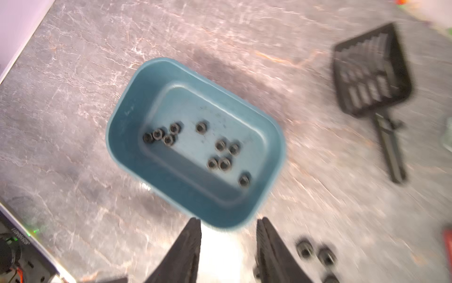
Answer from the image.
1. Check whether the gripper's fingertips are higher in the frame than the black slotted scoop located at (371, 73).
no
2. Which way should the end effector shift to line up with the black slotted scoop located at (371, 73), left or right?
right
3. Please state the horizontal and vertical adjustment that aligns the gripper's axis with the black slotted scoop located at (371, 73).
right 21.3 cm, up 6.3 cm
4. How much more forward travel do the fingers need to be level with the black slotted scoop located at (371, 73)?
18.8 cm
